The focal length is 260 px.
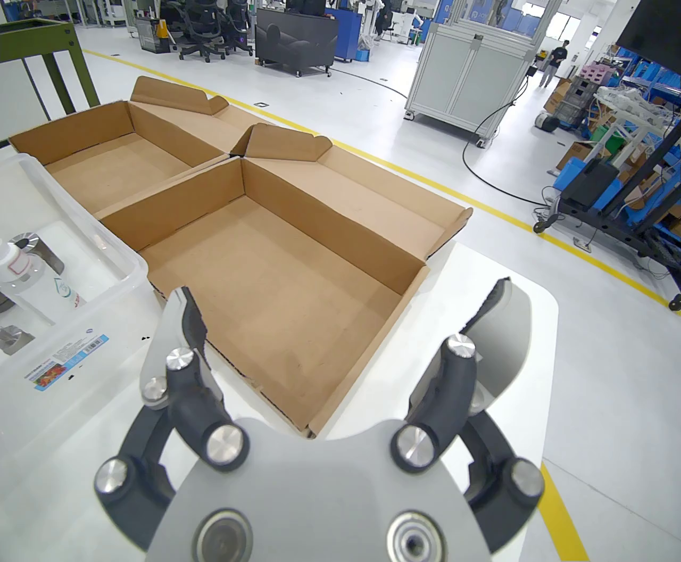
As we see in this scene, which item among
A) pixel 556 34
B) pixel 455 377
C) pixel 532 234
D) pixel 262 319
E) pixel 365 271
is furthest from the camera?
pixel 556 34

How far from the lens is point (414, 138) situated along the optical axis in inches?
93.86

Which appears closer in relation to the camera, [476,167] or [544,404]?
[544,404]

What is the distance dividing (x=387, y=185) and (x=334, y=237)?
0.225 m

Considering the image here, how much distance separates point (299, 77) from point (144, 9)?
2440 mm

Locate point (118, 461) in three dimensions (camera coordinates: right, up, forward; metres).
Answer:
(-0.057, -0.051, 0.063)

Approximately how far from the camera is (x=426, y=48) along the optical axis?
2.332m

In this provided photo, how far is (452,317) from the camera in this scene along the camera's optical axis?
13.68 inches

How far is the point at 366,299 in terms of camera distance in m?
0.343

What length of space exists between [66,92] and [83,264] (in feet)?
3.314

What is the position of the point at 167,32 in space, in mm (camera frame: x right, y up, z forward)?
(-2248, 3264, 3217)

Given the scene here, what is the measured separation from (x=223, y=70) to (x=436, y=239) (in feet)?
12.678

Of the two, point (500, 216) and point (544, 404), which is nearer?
point (544, 404)

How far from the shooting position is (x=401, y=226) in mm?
427

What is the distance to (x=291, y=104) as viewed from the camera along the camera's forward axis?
2.513 m

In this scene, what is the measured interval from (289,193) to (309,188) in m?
0.031

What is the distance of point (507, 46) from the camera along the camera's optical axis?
6.321ft

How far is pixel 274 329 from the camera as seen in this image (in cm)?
30.0

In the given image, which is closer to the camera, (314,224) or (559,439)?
(314,224)

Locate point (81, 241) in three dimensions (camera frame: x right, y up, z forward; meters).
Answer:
(-0.352, 0.040, 0.340)

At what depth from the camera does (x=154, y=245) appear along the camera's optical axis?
1.153 ft

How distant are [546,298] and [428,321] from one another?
8.69 inches

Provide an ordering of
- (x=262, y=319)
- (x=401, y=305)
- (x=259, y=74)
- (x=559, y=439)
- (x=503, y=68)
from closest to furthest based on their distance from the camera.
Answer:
(x=401, y=305)
(x=262, y=319)
(x=559, y=439)
(x=503, y=68)
(x=259, y=74)
